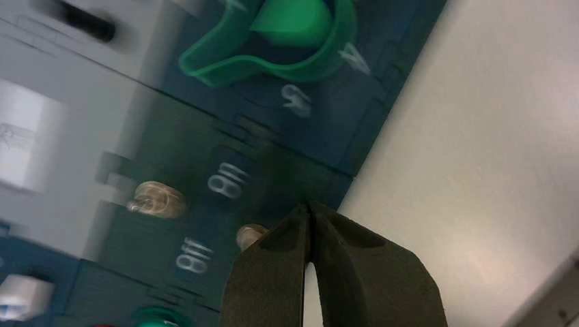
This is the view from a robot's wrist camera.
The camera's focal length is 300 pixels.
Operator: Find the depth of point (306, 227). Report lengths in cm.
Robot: 11.4
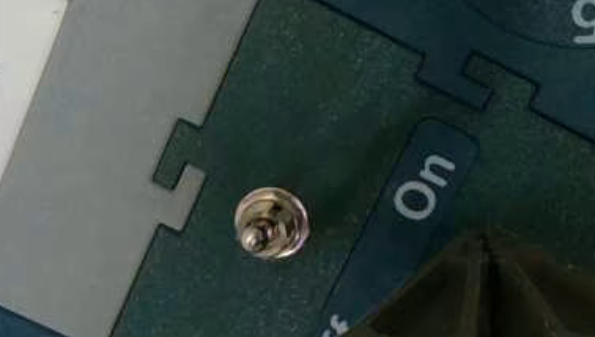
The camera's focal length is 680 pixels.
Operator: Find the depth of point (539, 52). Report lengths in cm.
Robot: 14.0
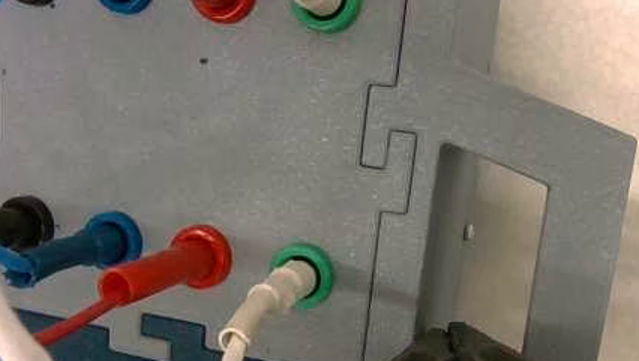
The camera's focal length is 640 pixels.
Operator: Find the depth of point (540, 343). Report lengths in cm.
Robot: 12.7
